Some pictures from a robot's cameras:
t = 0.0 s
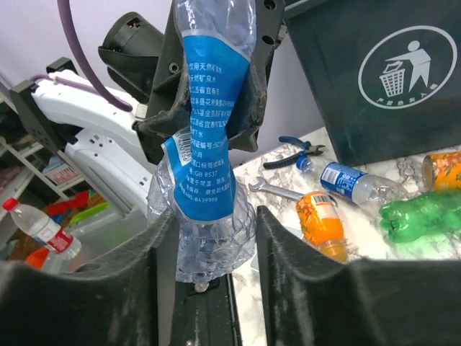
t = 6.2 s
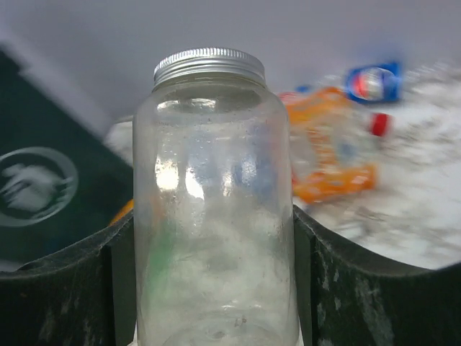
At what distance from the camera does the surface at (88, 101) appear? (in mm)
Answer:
825 millimeters
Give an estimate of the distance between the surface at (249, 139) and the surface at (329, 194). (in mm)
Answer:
279 millimeters
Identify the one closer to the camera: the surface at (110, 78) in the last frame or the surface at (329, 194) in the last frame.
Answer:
the surface at (329, 194) in the last frame
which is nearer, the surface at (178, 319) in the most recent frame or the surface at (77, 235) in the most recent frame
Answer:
the surface at (178, 319) in the most recent frame
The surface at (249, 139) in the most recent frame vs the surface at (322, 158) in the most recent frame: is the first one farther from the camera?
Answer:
nope
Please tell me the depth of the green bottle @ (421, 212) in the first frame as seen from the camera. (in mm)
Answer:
389 millimeters
